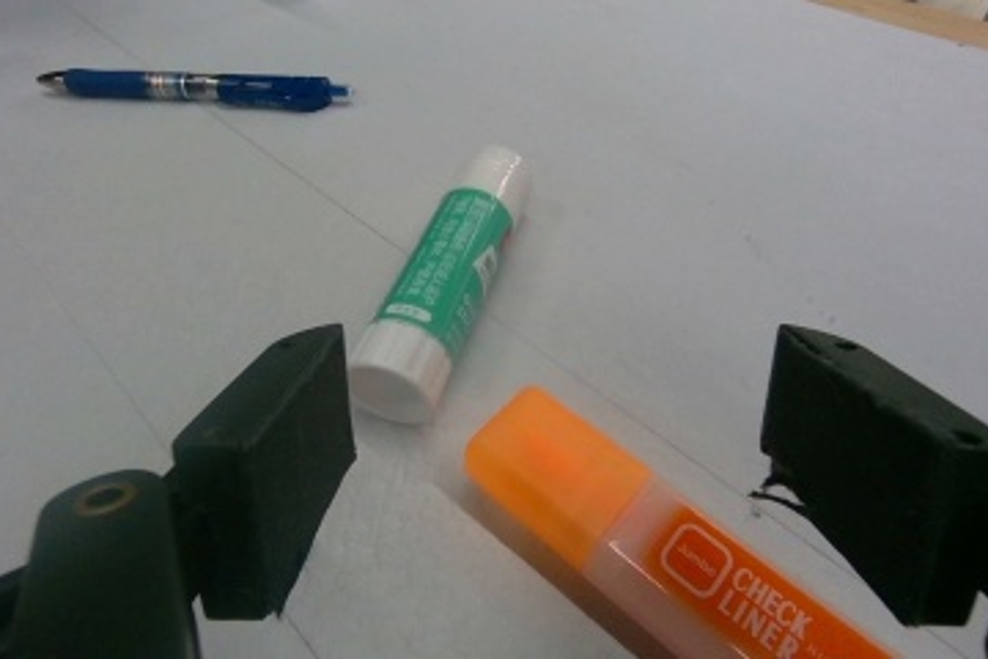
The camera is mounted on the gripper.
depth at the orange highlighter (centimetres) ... 11.7
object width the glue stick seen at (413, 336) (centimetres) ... 2.3
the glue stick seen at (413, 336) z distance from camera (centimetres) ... 14.9
